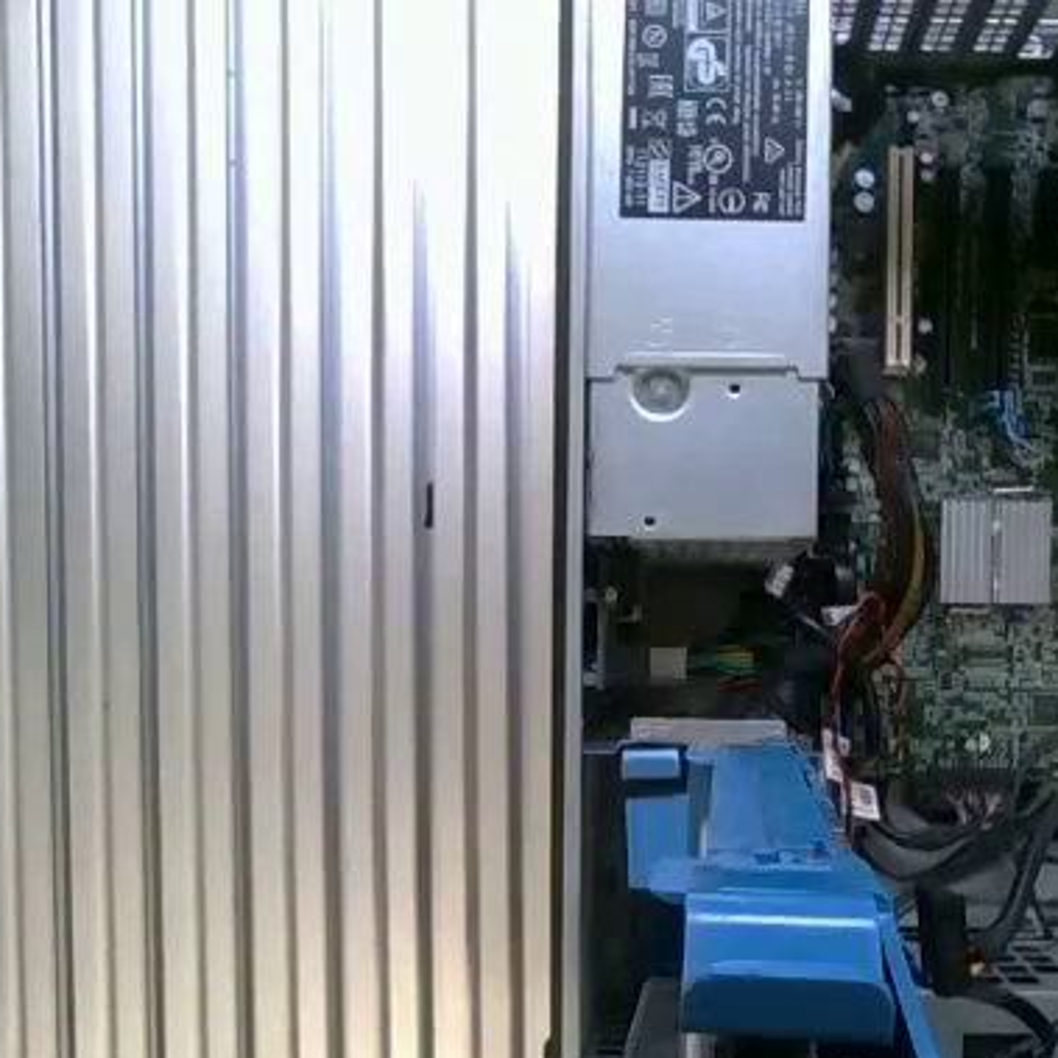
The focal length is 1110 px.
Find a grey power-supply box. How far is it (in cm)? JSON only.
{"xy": [707, 280], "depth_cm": 29.7}
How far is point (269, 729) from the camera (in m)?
0.466
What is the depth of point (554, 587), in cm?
30.0
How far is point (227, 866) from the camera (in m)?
0.468
